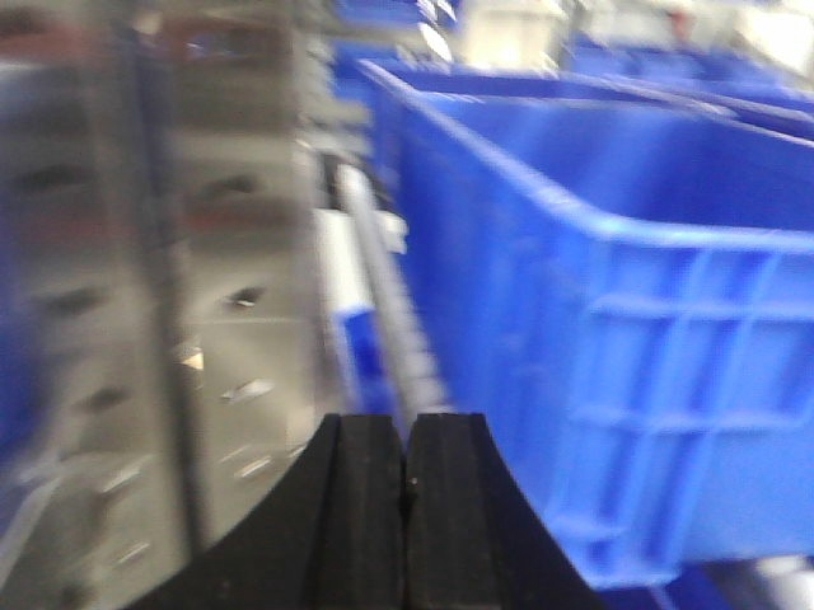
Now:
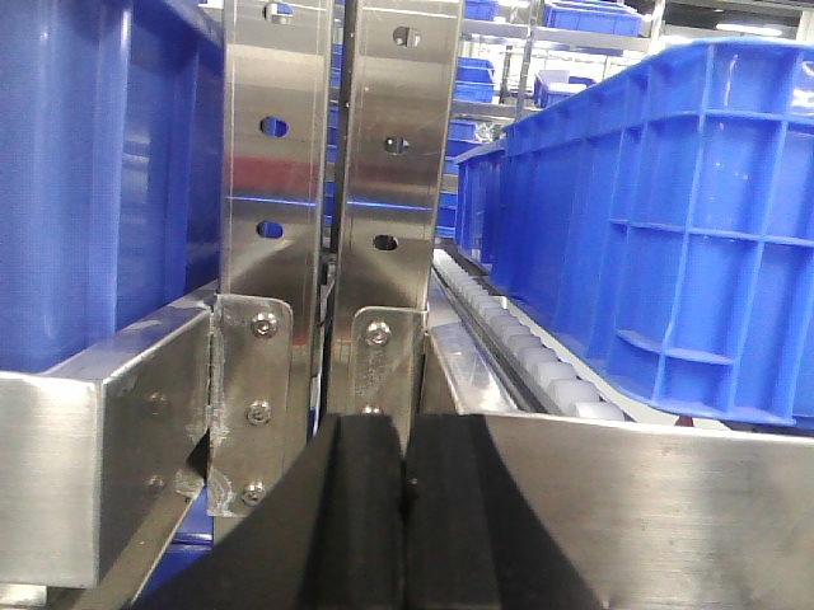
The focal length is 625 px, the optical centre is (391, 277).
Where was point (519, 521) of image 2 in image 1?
on the gripper
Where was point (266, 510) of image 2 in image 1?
on the gripper
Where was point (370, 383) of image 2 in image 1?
hidden
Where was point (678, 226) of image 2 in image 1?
[565, 411]
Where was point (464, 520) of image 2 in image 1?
on the gripper
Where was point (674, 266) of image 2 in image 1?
[561, 446]
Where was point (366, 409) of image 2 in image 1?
hidden
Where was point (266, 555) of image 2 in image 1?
on the gripper
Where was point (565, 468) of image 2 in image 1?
out of view
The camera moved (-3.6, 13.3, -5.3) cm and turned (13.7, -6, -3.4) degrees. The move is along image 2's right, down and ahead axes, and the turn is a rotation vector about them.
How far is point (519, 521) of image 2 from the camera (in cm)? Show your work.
Same point in image 1: it moves with the camera, so can't triangulate
Estimated depth ≈ 8.2 cm
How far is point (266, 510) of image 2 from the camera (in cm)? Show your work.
Same point in image 1: it moves with the camera, so can't triangulate
Estimated depth ≈ 8.2 cm
